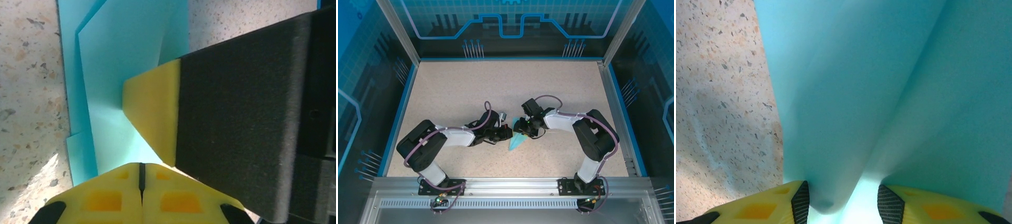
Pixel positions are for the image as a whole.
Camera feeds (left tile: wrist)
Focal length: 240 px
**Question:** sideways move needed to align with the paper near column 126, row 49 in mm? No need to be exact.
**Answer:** Left by 9 millimetres

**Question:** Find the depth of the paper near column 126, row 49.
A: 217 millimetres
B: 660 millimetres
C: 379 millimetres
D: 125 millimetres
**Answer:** D: 125 millimetres

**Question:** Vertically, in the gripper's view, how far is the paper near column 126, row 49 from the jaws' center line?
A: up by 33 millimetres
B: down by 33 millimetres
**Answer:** A: up by 33 millimetres

